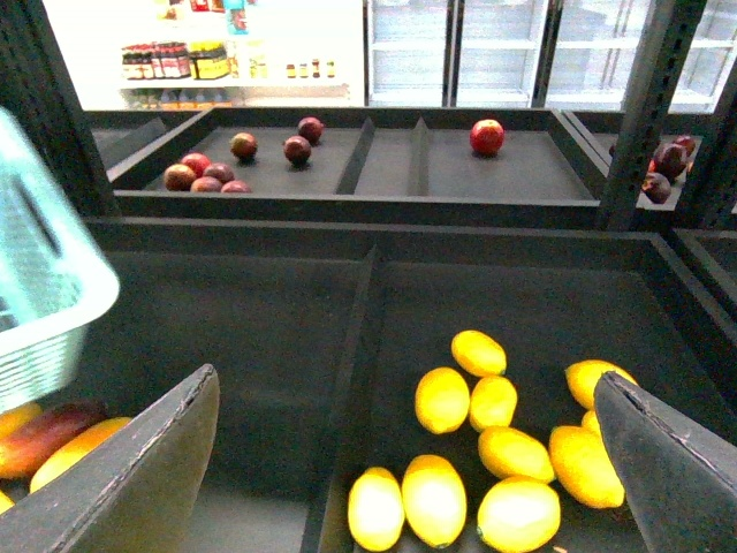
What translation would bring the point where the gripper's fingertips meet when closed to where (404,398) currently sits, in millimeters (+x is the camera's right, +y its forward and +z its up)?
(40, 511, -132)

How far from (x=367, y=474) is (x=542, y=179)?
1.020 m

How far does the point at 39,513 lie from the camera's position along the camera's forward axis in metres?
0.061

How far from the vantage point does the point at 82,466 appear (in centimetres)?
6.8

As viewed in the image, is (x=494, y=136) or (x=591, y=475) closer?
(x=591, y=475)

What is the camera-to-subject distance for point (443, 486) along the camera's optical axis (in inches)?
18.16

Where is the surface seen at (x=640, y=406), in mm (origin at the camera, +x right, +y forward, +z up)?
(52, 86, -24)

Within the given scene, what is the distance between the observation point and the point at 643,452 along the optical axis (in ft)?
0.279

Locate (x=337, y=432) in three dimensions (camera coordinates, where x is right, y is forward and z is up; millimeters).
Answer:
(-35, 518, -170)

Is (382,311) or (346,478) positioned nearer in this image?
(346,478)

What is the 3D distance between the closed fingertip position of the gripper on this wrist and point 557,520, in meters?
0.443

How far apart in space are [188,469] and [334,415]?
0.469m

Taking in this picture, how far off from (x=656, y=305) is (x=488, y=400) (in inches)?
15.87

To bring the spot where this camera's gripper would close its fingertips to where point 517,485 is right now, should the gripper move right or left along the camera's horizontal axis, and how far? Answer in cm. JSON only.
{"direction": "right", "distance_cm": 14.3}

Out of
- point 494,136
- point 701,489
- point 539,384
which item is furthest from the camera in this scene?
point 494,136

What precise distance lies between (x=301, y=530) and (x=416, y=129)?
1336 mm

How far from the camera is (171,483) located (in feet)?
0.262

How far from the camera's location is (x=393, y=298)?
0.798 m

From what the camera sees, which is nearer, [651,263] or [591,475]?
[591,475]

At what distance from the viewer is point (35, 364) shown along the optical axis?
408mm

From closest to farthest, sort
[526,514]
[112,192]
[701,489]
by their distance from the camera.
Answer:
[701,489] → [526,514] → [112,192]

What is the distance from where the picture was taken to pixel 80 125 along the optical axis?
86.5 centimetres

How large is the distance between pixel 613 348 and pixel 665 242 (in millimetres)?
256

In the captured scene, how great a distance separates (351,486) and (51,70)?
0.861 meters

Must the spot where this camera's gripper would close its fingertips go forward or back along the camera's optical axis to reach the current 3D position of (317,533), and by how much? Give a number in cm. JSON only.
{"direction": "forward", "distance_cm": 33.5}

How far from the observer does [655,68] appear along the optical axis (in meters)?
0.674

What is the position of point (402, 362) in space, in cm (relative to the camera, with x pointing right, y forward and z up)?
(4.9, 66.9, -11.7)
